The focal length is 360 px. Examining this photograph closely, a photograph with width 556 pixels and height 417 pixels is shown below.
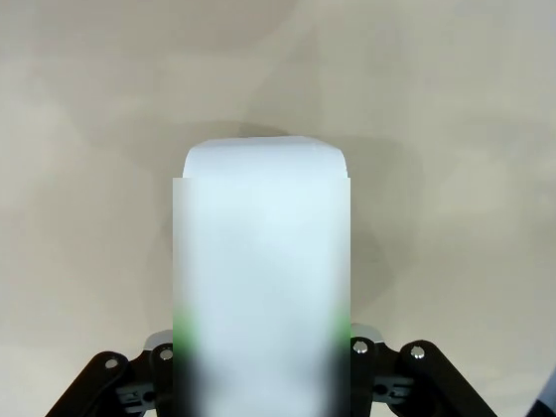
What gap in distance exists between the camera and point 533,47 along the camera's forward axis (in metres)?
0.16

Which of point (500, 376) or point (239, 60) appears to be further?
point (500, 376)

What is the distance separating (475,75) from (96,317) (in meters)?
0.26

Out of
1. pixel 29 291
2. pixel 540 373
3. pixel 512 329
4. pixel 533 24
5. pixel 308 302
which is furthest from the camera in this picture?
pixel 540 373

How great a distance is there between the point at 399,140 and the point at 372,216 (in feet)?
0.14

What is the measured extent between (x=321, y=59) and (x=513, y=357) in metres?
0.26

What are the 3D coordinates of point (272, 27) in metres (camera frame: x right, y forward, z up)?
(-0.002, 0.153, 0.084)

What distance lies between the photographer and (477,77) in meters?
0.16

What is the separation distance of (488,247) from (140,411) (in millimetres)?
203

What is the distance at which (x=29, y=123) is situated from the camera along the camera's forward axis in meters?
0.16

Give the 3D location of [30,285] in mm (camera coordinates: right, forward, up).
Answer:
(-156, 186, -49)

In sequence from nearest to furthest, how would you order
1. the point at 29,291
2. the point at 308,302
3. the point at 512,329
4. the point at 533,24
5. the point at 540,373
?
1. the point at 308,302
2. the point at 533,24
3. the point at 29,291
4. the point at 512,329
5. the point at 540,373

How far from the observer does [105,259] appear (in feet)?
0.60

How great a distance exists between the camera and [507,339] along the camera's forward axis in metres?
0.22

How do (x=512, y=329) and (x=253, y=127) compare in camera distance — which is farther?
(x=512, y=329)

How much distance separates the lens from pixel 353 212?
183mm

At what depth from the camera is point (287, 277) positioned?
99 mm

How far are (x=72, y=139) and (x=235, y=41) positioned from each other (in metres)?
0.10

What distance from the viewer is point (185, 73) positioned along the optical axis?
15.8 cm

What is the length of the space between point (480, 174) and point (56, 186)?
0.23 metres

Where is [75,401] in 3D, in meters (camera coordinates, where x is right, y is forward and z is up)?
(-0.054, 0.077, -0.053)

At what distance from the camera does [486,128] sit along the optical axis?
0.17m

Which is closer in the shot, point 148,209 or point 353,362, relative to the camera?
point 353,362
